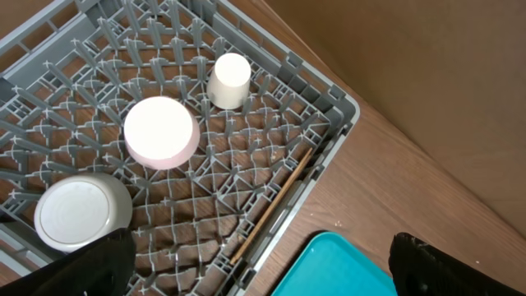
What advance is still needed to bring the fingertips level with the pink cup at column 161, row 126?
In the pointing direction, the distance still to close between the jaws and the pink cup at column 161, row 126 is 30.4 cm.
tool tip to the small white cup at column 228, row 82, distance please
Right now, the small white cup at column 228, row 82 is 35.5 cm from the gripper tips.
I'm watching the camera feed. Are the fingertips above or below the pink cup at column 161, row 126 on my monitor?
The fingertips appear below the pink cup at column 161, row 126 in the photo.
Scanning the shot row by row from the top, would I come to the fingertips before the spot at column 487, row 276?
Yes.
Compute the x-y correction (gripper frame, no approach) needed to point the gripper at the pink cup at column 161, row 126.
The sideways and vertical offset from the gripper's axis to the pink cup at column 161, row 126 is 15.3 cm to the left and 7.4 cm down.
